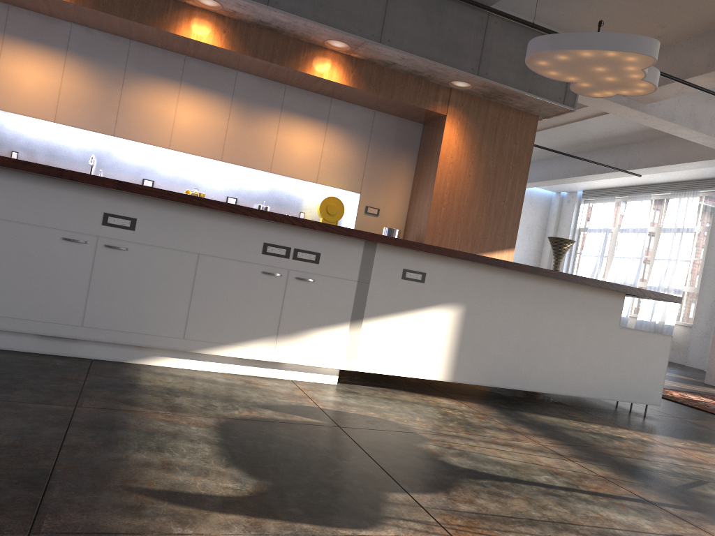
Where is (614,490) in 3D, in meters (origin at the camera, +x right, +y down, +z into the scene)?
(0.97, 0.88, 2.60)

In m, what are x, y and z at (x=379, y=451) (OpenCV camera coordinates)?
(-0.02, 0.70, 2.55)

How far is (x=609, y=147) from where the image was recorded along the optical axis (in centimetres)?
1203

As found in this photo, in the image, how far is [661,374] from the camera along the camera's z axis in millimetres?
4765

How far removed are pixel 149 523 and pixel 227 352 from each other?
2018mm

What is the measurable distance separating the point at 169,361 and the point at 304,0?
10.8ft

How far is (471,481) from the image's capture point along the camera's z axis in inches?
93.7

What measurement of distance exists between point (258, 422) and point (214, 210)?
4.35ft

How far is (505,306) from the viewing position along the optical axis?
420 cm

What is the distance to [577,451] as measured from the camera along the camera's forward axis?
3.22 metres

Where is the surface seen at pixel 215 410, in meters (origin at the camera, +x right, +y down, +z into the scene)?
(-0.75, 0.57, 2.75)

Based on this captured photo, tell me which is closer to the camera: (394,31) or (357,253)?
(357,253)

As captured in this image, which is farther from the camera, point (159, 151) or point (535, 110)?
point (535, 110)

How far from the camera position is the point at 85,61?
552 centimetres

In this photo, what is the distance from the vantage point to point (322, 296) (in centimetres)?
372

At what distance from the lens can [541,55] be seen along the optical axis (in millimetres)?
4878

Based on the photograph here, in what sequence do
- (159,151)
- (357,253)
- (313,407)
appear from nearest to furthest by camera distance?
(313,407) → (357,253) → (159,151)

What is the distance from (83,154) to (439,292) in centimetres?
384

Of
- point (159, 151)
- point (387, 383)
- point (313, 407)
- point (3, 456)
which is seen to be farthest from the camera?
point (159, 151)

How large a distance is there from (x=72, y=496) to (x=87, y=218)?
6.45 feet

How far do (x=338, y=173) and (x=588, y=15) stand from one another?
331 centimetres

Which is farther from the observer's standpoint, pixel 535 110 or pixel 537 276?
pixel 535 110

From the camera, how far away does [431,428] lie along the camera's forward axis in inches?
123
